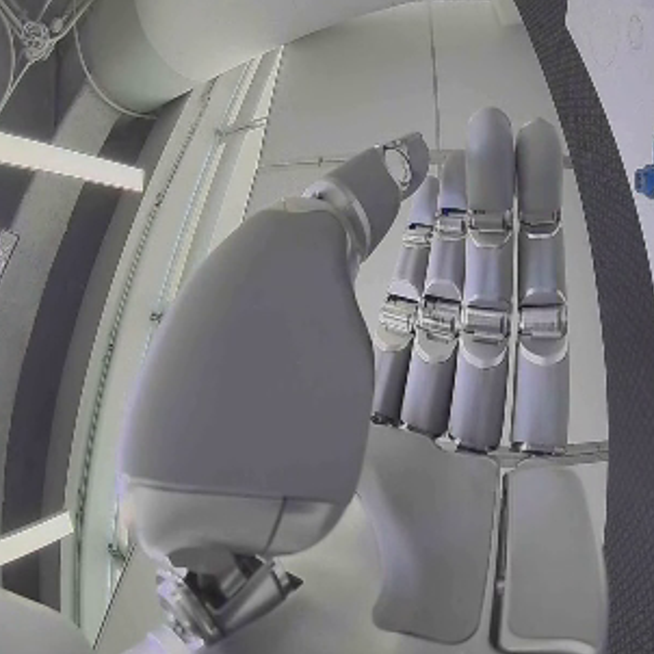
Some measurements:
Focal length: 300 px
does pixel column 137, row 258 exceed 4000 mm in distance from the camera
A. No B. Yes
A

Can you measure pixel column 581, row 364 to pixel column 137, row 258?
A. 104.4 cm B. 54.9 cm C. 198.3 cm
C

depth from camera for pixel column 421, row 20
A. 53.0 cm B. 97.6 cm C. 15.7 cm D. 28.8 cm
B

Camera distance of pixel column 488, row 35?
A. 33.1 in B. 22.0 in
A

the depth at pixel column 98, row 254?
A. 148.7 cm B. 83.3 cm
A

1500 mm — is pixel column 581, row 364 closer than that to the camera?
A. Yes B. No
A

